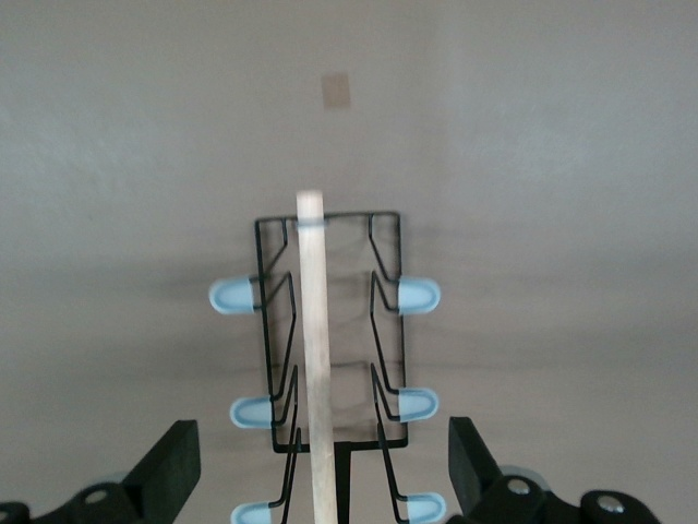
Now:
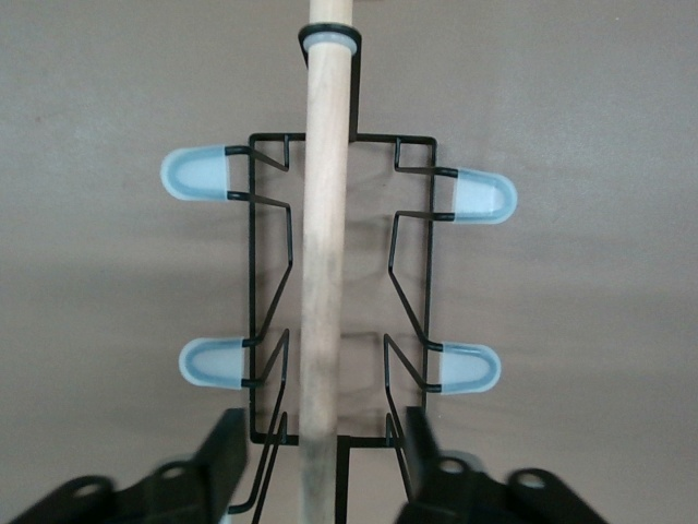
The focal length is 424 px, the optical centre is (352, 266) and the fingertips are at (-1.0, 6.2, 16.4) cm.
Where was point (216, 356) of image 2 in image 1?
[253, 408]
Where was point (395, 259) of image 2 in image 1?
[374, 305]
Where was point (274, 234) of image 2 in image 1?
[280, 292]
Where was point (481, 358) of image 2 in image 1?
[425, 397]
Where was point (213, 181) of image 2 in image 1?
[243, 300]
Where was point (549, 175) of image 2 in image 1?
[489, 231]
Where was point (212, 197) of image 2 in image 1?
[243, 310]
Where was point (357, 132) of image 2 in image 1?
[338, 214]
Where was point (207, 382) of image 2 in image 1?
[249, 425]
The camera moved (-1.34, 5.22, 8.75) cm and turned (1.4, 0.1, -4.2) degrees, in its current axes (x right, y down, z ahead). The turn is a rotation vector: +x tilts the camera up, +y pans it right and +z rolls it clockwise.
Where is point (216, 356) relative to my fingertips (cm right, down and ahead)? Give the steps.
Same point in image 1: (253, 408)
Lens distortion: small
Without the rotation = (253, 408) rotated by (-1.4, -0.1, 4.2) degrees = (241, 412)
Disparity in y = 412 - 356 = 56 px
Pixels from centre = 412 - 266 = 146 px
Depth = (focal length * move down - pixels from centre * move ahead) / disparity = (424 * 5.22 - 146 * 8.75) / 56 = (2213.28 - 1277.5) / 56 = 935.78 / 56 = 16.7 cm
Right of the camera = (x - centre x) * depth / focal length = (216 - 352) * 16.7 / 424 = -5.4 cm
Down from the camera = (y - centre y) * depth / focal length = (356 - 266) * 16.7 / 424 = 3.5 cm
From the fingertips = (right, down, depth) - fingertips = (-5.4, 3.5, 16.7) - (-1.0, 6.2, 16.4) = (-4.4, -2.7, 0.3) cm
Between the fingers? no
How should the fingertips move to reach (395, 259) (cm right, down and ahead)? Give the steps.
Same point in image 1: (374, 305)
Lens distortion: small
Without the rotation = (374, 305) rotated by (-1.4, -0.1, 4.2) degrees = (370, 317)
Disparity in y = 317 - 259 = 58 px
Pixels from centre = 317 - 266 = 51 px
Depth = (focal length * move down - pixels from centre * move ahead) / disparity = (424 * 5.22 - 51 * 8.75) / 58 = (2213.28 - 446.25) / 58 = 1767.03 / 58 = 30.5 cm
Right of the camera = (x - centre x) * depth / focal length = (395 - 352) * 30.5 / 424 = 3.1 cm
Down from the camera = (y - centre y) * depth / focal length = (259 - 266) * 30.5 / 424 = -0.5 cm
From the fingertips = (right, down, depth) - fingertips = (3.1, -0.5, 30.5) - (-1.0, 6.2, 16.4) = (4.1, -6.7, 14.1) cm
Between the fingers? no
